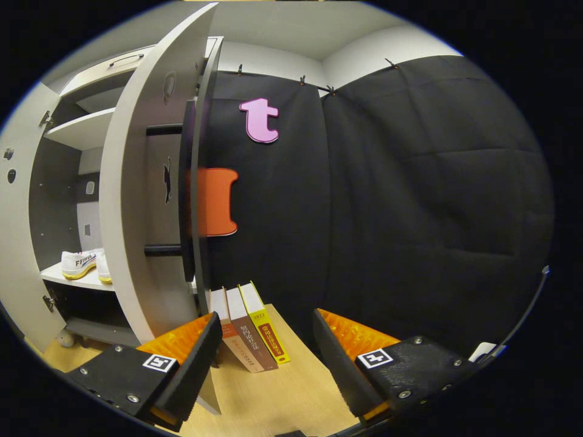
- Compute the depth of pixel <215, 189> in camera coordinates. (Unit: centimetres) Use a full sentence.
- Measured from the camera, pixel <215, 189> is 64.6 centimetres away.
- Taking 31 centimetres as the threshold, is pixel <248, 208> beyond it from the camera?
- yes
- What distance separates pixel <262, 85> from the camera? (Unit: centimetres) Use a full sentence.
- Pixel <262, 85> sits 76.9 centimetres from the camera.
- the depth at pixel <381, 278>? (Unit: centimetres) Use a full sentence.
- The camera is separated from pixel <381, 278> by 71.6 centimetres.
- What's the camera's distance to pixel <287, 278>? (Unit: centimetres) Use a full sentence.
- The range from the camera to pixel <287, 278> is 84.7 centimetres.
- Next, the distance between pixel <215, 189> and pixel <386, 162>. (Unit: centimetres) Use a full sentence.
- The Euclidean distance from pixel <215, 189> to pixel <386, 162> measures 69.6 centimetres.
